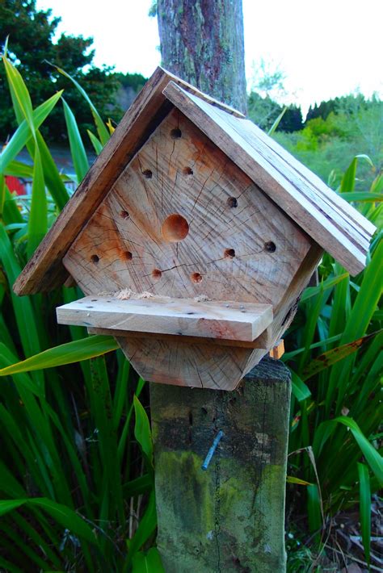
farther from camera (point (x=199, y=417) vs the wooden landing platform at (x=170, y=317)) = Point (x=199, y=417)
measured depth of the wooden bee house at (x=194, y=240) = 57 cm
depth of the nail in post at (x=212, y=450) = 61 cm
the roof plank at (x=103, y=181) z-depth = 58 cm
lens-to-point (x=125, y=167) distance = 59 cm
